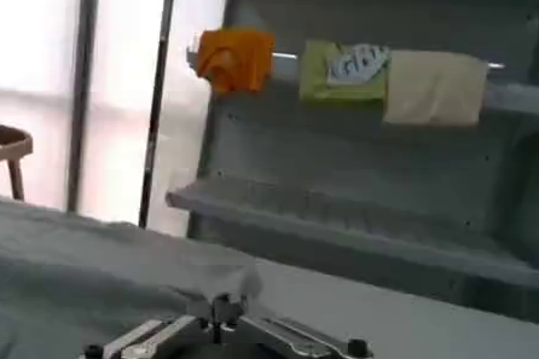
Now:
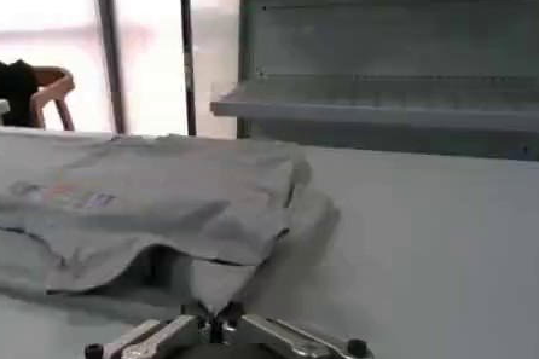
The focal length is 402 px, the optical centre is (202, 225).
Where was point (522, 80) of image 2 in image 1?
[447, 222]
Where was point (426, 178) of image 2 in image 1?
[371, 312]
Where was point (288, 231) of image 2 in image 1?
hidden
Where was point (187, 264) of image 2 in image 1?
out of view
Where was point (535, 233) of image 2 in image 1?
out of view
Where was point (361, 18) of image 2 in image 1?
[315, 143]
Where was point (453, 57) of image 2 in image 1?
[391, 191]
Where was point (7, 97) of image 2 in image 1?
out of view
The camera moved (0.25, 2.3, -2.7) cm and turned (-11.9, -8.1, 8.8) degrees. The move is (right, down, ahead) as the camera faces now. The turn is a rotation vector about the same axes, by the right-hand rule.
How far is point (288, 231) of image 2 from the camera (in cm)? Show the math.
Same point in image 1: hidden, so can't triangulate
Depth ~ 31.5 cm
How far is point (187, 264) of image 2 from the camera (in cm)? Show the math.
Same point in image 1: out of view, so can't triangulate
Depth ~ 27.7 cm
